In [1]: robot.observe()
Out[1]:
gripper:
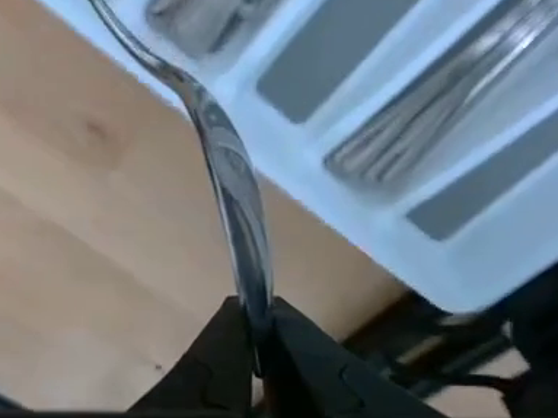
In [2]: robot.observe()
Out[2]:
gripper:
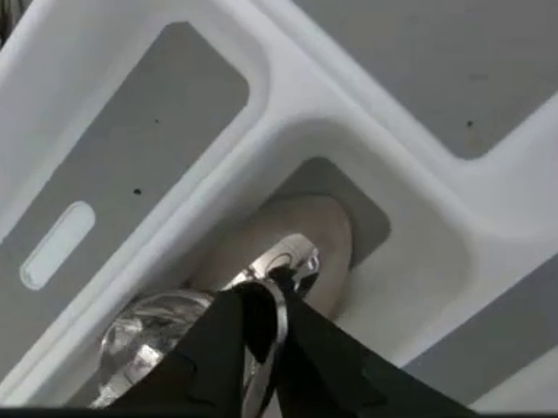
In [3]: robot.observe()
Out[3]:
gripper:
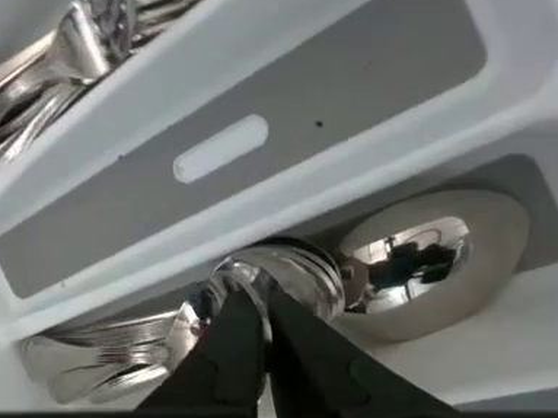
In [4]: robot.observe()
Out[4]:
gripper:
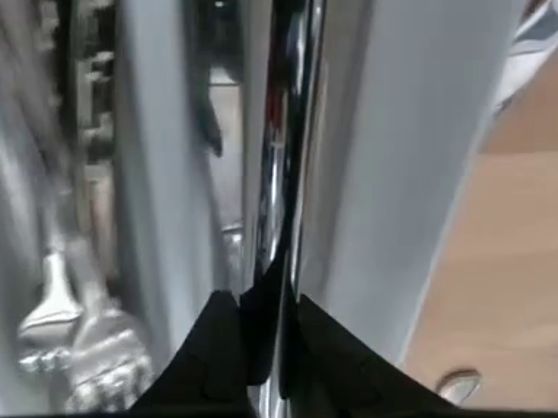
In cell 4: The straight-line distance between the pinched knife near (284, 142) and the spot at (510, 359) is 21.7 centimetres.
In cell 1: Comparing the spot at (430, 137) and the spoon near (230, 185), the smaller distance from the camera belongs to the spoon near (230, 185).
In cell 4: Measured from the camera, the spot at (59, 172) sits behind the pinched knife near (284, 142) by 2.0 centimetres.
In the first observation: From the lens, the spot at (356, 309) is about 33.4 centimetres away.
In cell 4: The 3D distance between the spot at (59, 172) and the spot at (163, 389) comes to 7.8 centimetres.
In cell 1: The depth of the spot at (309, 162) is 26.1 centimetres.
